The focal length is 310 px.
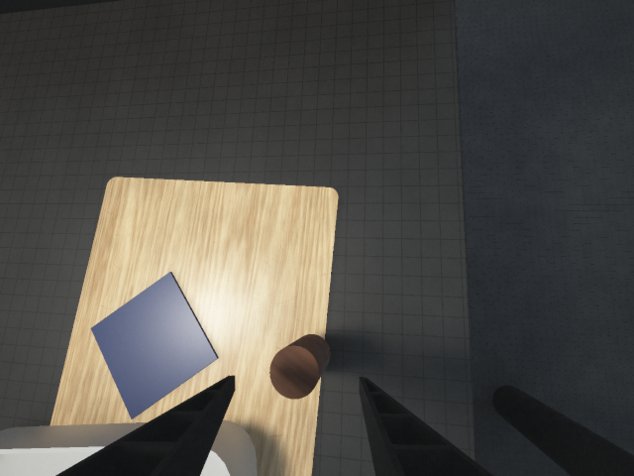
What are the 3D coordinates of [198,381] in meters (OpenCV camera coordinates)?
(-0.097, 0.118, 0.255)

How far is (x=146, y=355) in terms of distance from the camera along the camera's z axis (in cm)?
26.2

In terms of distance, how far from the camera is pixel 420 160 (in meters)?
0.265

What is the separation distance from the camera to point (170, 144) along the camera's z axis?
0.305 metres

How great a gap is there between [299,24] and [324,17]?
0.025 meters

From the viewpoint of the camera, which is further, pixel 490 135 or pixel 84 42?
pixel 490 135

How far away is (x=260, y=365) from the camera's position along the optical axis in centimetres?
25.0

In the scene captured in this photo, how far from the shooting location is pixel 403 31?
0.291 m

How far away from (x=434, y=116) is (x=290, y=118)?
12.9 centimetres

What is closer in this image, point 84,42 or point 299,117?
point 299,117

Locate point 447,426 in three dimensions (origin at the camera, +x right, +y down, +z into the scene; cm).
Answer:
(9.4, 13.6, 22.4)

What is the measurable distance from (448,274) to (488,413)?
2.789 ft

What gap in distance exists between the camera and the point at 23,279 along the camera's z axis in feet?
0.984

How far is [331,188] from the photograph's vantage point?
270 mm

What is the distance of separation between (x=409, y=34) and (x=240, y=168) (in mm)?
202

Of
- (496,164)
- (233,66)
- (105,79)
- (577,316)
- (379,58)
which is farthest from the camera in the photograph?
(496,164)

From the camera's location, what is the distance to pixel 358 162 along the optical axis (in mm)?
273
